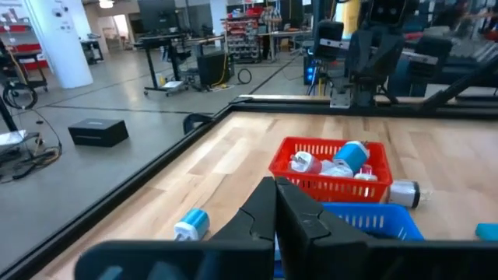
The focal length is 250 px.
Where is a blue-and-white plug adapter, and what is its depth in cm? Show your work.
Location: (192, 225)
Endpoints: (175, 224), (209, 224)
Span in the image = 209 - 175 = 34 px
Actual span ~ 4.2 cm
Distance = focal length * actual span / span in the image = 250 * 4.2 / 34 = 30.9 cm
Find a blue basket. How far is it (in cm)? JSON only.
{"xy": [383, 218], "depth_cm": 25.9}
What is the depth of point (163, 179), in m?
0.445
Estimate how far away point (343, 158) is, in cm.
35.5
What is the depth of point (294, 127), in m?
0.604
